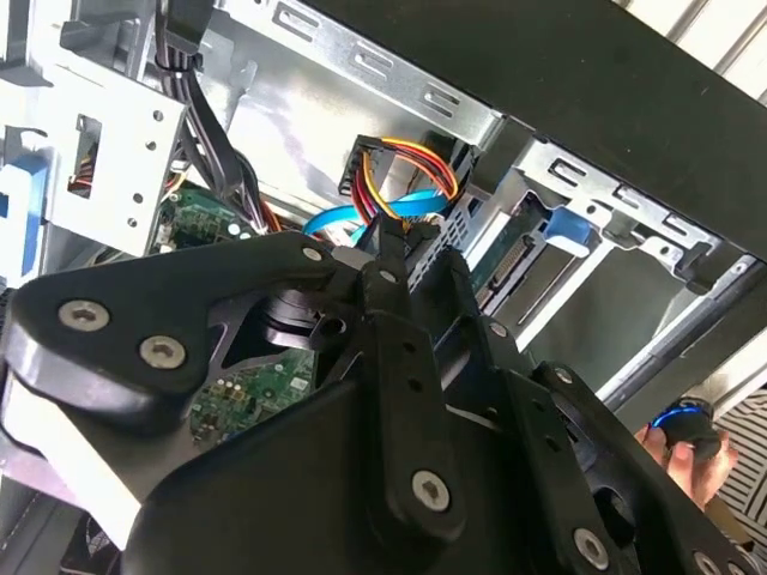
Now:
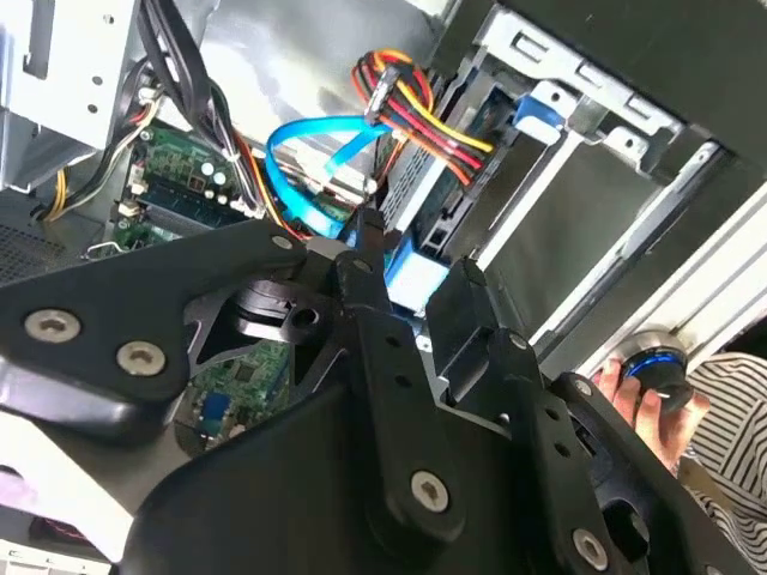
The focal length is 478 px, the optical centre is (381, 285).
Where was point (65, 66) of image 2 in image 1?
[107, 184]
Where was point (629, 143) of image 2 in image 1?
[665, 249]
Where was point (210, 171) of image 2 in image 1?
[236, 231]
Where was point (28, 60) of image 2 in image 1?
[72, 181]
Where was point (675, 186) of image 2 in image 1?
[711, 294]
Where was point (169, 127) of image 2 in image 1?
[197, 187]
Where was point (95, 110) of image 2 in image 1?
[134, 224]
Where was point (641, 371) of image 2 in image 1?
[666, 422]
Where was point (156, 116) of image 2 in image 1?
[185, 179]
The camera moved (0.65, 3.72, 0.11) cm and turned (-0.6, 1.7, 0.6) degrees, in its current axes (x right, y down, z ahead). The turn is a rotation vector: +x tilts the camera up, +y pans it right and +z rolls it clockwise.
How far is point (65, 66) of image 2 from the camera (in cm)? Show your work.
Same point in image 1: (107, 184)
Lens distortion: small
With the camera's turn undone = (107, 184) rotated by (0.6, -1.7, -0.6) degrees = (86, 180)
Shift in y = 180 - 66 = 114 px
Pixels from centre = 180 - 285 = -105 px
Depth = (focal length * move down - pixels from centre * move ahead) / shift = (478 * 3.72 - (-105) * 0.11) / 114 = (1778.16 - (-11.55)) / 114 = 1789.71 / 114 = 15.7 cm
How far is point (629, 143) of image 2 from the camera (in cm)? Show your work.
Same point in image 1: (665, 249)
Lens distortion: small
With the camera's turn undone = (665, 249) rotated by (0.6, -1.7, -0.6) degrees = (646, 242)
Shift in y = 242 - 143 = 99 px
Pixels from centre = 242 - 285 = -43 px
Depth = (focal length * move down - pixels from centre * move ahead) / shift = (478 * 3.72 - (-43) * 0.11) / 99 = (1778.16 - (-4.73)) / 99 = 1782.89 / 99 = 18.0 cm
